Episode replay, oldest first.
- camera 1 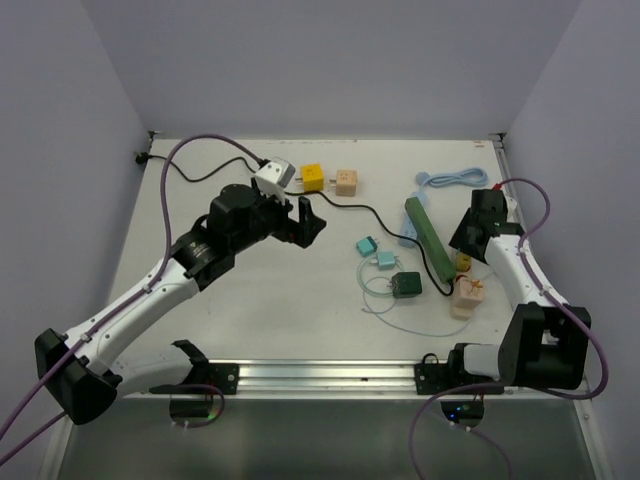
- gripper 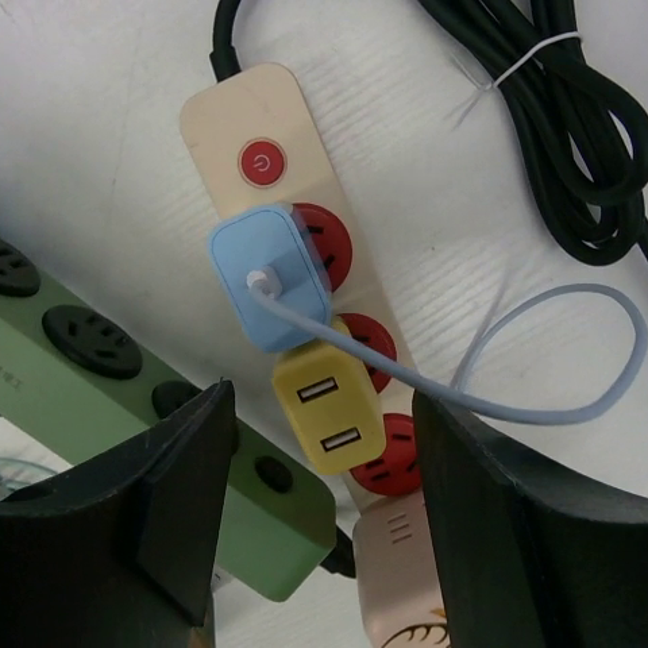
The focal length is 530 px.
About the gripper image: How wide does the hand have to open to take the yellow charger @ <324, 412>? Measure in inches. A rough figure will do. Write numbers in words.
One inch
